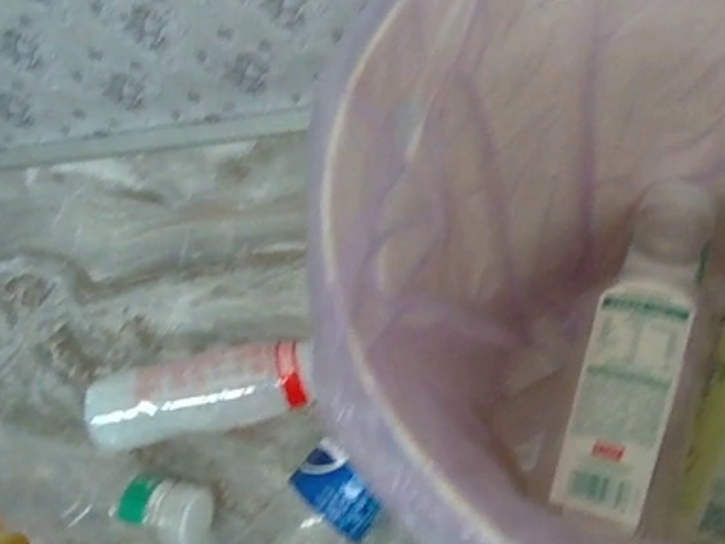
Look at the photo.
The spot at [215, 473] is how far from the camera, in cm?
approx. 50.8 cm
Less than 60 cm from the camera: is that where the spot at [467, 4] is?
yes
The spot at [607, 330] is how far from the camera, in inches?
approx. 13.6 in
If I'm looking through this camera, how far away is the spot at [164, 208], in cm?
approx. 62.6 cm
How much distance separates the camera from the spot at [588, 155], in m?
approx. 0.364 m
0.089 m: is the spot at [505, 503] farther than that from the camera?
yes
